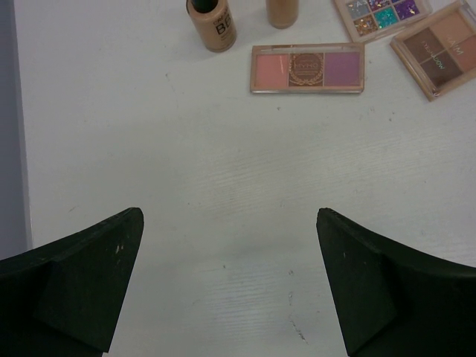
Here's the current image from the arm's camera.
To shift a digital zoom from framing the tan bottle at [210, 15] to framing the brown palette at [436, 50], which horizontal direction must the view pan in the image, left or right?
right

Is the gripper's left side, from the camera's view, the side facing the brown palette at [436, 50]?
no

